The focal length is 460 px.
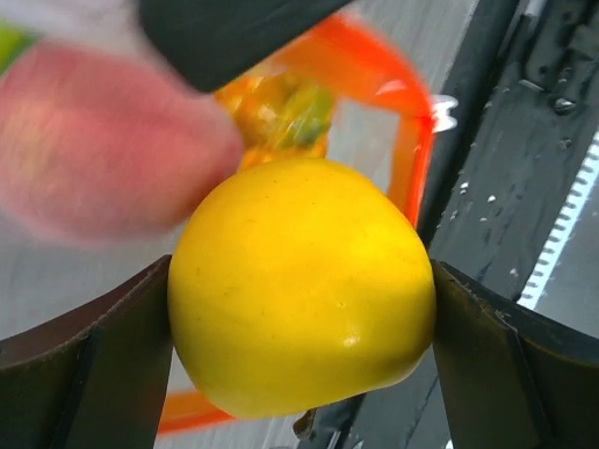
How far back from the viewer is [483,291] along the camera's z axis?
10.9cm

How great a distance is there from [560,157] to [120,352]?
0.370 m

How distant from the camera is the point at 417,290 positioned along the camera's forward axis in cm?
11.8

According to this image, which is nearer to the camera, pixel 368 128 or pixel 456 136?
pixel 368 128

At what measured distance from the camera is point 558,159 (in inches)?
14.03

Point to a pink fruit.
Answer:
[94, 149]

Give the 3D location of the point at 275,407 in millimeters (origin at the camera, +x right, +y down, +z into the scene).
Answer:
(-6, 45, 113)

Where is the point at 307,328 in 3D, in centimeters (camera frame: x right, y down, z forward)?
(0.2, 2.4, 10.6)

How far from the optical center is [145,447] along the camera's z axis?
107 millimetres

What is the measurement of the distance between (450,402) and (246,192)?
0.243 ft

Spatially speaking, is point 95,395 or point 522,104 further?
point 522,104

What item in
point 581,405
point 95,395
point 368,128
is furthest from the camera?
point 368,128

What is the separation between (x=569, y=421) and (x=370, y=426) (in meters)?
0.370

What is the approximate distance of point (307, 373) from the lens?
107mm

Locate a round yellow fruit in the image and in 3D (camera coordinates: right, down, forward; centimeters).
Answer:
[300, 288], at (0.0, 1.5, 10.8)

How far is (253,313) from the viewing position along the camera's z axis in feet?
0.350

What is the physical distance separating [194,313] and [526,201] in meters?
0.328

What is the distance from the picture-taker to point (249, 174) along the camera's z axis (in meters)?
0.129

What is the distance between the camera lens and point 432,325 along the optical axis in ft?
0.401
